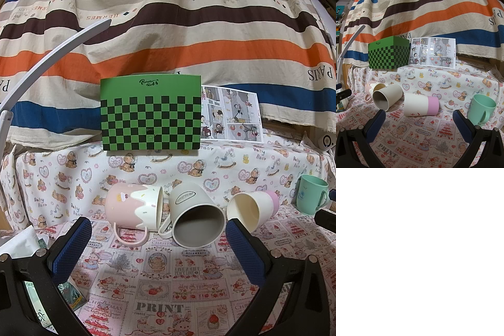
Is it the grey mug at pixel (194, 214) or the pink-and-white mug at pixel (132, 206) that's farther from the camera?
The grey mug sits farther back.
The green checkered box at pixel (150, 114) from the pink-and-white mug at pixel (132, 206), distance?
Looks like 151 millimeters.
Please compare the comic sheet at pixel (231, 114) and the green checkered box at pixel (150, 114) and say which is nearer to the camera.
The green checkered box is in front.
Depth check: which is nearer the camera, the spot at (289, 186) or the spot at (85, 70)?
Should be the spot at (85, 70).
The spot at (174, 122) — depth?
It's about 255 millimeters away.
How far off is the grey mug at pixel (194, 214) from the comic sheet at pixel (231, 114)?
Roughly 278 millimeters in a straight line.
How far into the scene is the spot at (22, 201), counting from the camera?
The spot at (22, 201) sits about 304 millimeters away.
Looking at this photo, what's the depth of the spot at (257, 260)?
The camera is 62 millimeters from the spot at (257, 260).
